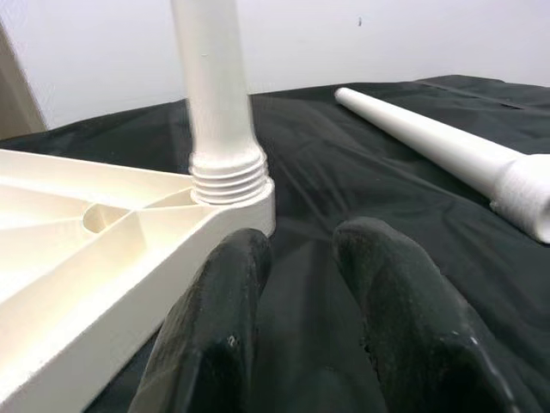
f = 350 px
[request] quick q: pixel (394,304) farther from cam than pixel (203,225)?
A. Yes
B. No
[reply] B
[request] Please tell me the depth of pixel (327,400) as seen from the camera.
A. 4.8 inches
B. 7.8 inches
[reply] A
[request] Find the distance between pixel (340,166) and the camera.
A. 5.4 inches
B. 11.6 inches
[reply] B
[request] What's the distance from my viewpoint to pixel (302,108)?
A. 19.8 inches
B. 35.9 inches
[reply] A
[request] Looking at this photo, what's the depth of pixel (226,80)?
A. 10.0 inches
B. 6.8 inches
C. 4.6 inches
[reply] B
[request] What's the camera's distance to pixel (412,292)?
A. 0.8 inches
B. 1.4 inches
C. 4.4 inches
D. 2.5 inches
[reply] D
